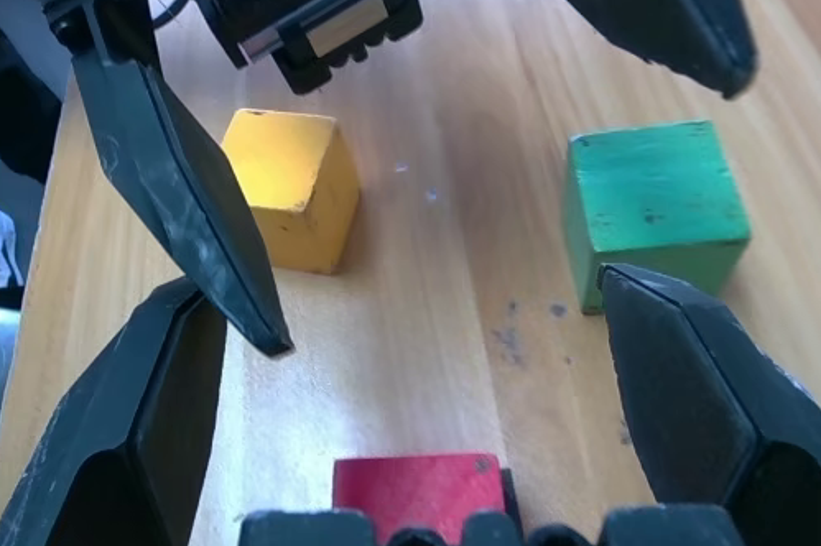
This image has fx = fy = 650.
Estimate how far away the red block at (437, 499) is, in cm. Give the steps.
Real size ≈ 4.0 cm
Edges: (333, 499), (502, 499)
Size in pixels = 502 - 333 = 169 px
Depth = focal length * real size / size in pixels = 650 * 4.0 / 169 = 15.4 cm
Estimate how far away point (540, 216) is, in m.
0.23
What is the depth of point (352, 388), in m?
0.22
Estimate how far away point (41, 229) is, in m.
0.29
